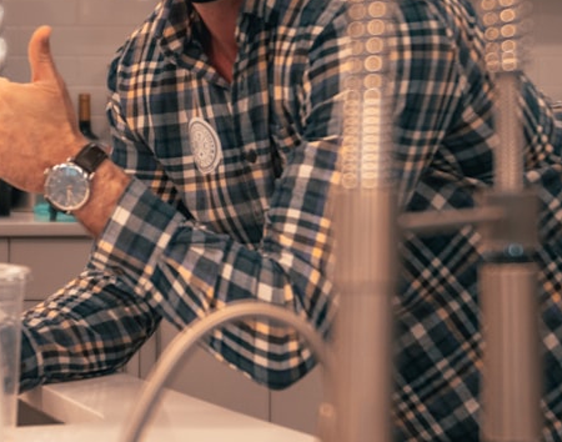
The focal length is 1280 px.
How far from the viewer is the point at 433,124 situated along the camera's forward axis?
1.30m

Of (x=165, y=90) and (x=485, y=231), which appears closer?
(x=485, y=231)

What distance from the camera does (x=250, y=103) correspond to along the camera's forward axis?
1519mm

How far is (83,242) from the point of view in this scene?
313cm

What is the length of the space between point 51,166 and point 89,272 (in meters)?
0.25

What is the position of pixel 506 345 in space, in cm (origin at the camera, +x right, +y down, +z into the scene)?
(11, 6, 64)

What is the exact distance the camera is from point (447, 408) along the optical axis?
148 centimetres

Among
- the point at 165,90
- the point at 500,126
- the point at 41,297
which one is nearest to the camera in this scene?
the point at 500,126

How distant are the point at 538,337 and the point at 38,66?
88 cm

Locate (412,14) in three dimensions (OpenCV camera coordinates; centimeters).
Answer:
(13, -21, 127)

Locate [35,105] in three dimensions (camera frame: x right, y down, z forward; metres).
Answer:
(-0.27, -0.13, 1.38)

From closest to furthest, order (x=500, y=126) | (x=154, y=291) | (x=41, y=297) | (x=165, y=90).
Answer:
(x=500, y=126), (x=154, y=291), (x=165, y=90), (x=41, y=297)

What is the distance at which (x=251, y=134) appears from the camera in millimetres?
1534

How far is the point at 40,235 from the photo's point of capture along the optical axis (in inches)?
122

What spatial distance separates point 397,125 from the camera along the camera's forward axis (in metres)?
1.25

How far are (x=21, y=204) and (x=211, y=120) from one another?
2.04 m

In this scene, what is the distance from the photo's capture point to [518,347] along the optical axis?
2.11 ft

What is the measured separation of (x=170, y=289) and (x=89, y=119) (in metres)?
2.35

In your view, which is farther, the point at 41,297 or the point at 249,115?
the point at 41,297

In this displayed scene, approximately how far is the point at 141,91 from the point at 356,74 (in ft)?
3.37

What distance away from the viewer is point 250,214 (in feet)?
5.25

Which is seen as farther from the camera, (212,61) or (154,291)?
(212,61)

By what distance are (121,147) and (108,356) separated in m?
0.30
